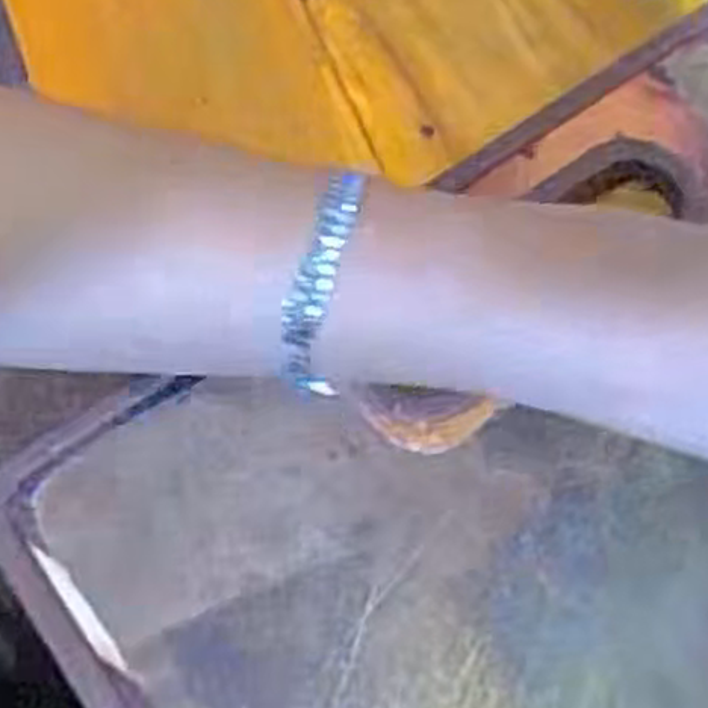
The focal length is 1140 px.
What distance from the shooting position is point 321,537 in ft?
0.92

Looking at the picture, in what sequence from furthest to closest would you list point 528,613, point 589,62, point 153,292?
1. point 589,62
2. point 528,613
3. point 153,292

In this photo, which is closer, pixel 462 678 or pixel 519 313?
pixel 519 313

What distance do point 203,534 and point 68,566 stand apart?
31mm

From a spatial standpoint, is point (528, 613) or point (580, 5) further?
point (580, 5)

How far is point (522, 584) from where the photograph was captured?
27.4 cm

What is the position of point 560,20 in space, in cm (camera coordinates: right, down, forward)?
(6.6, -10.7, 35.6)

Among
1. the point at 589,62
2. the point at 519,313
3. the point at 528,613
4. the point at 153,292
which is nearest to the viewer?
the point at 519,313

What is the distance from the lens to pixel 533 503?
28.1 cm

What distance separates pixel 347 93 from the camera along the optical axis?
34.9cm

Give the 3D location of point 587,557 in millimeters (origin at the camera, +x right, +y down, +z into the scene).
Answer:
(56, 49, 276)

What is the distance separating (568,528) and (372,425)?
0.05 m

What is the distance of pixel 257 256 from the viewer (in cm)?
23.7

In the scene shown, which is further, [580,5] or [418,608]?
[580,5]

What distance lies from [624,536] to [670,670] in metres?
0.03

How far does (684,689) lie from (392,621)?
0.07m

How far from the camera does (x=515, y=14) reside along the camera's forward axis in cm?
35.6

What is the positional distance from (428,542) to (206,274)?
8.8 cm

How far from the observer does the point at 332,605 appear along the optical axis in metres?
0.28

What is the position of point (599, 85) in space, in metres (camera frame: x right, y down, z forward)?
(0.073, -0.080, 0.331)

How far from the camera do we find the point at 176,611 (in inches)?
10.84

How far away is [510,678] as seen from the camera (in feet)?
0.87

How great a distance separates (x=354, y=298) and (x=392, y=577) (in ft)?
0.27
